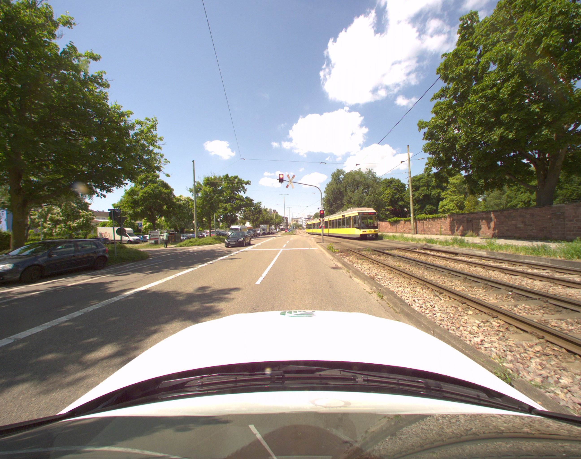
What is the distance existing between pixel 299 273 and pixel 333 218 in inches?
963

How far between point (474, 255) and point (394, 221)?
23592mm

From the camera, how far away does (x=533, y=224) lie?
13344 mm

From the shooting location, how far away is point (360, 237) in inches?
889

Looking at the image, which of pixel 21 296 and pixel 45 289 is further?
pixel 45 289

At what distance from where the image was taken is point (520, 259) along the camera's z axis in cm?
839

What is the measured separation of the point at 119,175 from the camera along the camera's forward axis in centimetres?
1152

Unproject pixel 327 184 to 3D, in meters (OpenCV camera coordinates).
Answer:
(10.01, -13.07, 66.27)

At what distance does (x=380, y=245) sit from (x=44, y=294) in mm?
15520

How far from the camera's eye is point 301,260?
1054 centimetres

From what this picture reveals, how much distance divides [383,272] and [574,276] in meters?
4.88

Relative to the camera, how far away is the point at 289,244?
21611mm

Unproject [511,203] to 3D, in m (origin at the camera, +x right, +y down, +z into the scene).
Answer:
(56.61, -6.42, 56.77)

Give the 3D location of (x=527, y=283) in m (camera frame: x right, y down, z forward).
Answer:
(5.75, 1.36, 5.37)

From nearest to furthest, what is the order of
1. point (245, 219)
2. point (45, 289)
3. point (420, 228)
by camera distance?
point (45, 289)
point (420, 228)
point (245, 219)

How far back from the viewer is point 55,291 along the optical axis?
6.24 meters

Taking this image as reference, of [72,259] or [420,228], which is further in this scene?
[420,228]

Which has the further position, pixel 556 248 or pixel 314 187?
pixel 314 187

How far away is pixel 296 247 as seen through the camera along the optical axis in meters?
17.6

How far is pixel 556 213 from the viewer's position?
39.7 ft

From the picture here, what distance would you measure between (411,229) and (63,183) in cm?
3233

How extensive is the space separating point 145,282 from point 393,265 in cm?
860

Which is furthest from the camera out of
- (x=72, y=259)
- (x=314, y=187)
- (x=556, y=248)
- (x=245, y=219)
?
(x=245, y=219)
